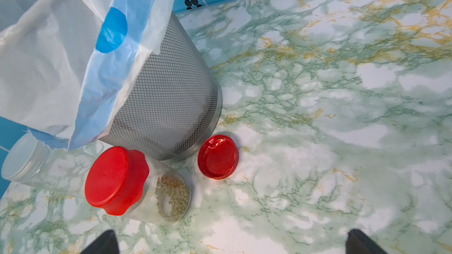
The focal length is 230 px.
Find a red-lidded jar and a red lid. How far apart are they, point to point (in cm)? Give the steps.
Red-lidded jar: pixel (134, 187), depth ≈ 26.2 cm
Red lid: pixel (120, 169), depth ≈ 26.1 cm
Difference across the image ≈ 2.4 cm
Depth difference = 26.2 − 26.1 = 0.1 cm
Distance = √(difference across the image² + depth difference²) = √(2.4² + 0.1²) = 2.4 cm
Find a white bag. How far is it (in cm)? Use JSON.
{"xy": [45, 58], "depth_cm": 18.9}
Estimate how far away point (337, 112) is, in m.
0.324
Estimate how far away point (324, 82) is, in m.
0.353
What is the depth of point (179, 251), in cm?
32.1
